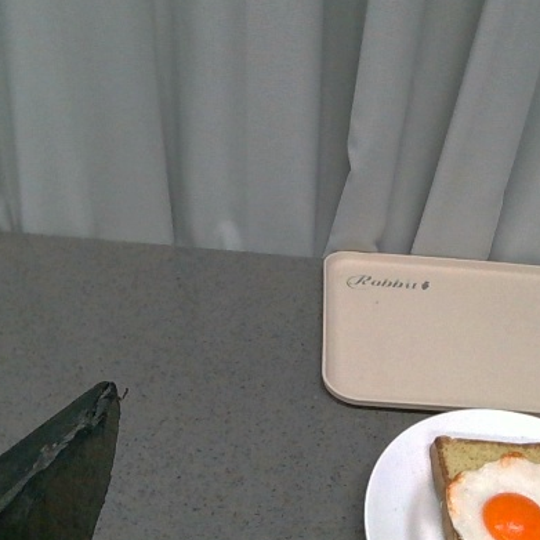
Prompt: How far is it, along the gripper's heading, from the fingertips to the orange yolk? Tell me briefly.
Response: Looks like 156 millimetres.

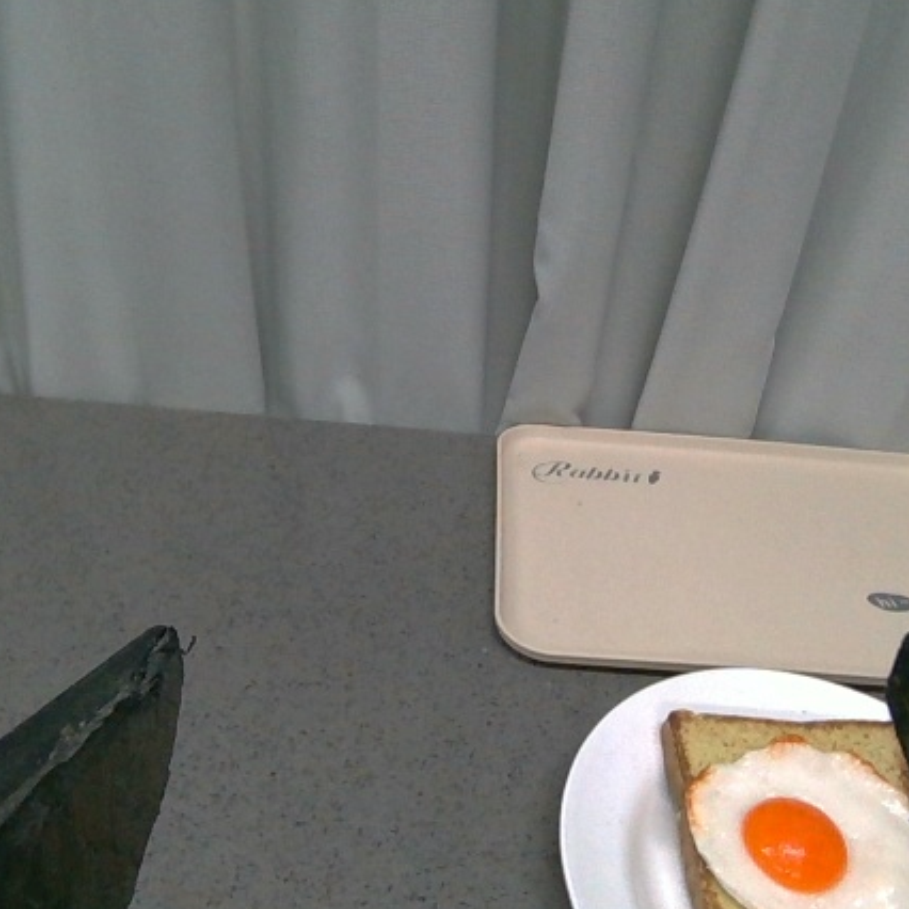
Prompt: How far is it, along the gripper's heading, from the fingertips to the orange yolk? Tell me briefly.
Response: Looks like 157 millimetres.

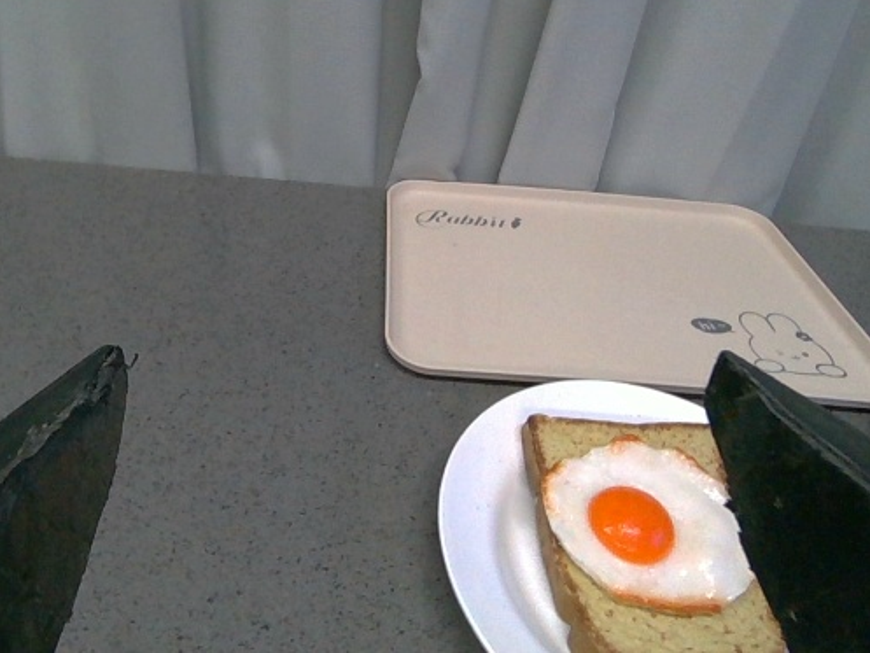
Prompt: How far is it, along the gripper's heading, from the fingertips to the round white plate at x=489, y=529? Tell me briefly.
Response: Looks like 164 millimetres.

